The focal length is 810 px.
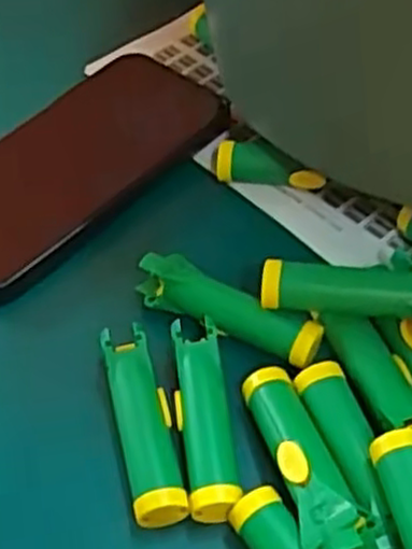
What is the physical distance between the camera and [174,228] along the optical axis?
39.4cm

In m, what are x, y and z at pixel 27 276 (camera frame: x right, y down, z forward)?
(-0.081, 0.001, 0.360)

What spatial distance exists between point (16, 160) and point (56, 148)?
2.1 centimetres

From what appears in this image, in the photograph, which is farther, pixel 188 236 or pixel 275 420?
pixel 188 236

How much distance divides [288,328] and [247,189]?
0.096 meters

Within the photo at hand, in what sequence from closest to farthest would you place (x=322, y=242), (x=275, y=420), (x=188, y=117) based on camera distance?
(x=275, y=420) < (x=322, y=242) < (x=188, y=117)

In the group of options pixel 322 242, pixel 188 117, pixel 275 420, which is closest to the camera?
pixel 275 420

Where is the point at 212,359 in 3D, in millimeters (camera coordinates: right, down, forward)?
(2, 34, 316)

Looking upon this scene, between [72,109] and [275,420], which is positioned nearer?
[275,420]

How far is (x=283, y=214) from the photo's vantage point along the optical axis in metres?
0.384

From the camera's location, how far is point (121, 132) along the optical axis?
1.343 ft

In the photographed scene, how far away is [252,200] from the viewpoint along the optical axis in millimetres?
392

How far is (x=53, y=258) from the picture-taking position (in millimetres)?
365

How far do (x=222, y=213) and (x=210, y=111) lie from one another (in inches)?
2.45

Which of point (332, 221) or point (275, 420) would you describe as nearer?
point (275, 420)

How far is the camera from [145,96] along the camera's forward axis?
42.6 cm

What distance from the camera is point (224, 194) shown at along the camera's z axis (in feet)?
1.304

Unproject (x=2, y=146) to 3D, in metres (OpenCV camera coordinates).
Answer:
(-0.102, -0.064, 0.404)

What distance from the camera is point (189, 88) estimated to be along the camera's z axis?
0.437m

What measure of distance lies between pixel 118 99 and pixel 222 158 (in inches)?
2.90

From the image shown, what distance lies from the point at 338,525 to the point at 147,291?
0.437 ft

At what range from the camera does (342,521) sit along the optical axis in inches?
10.16
